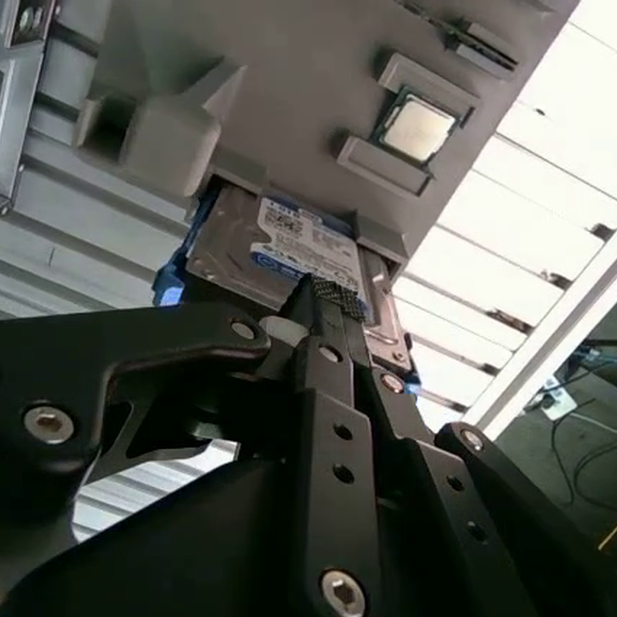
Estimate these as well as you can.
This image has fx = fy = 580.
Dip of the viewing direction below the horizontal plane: 62 deg
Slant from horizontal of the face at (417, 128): 14 deg
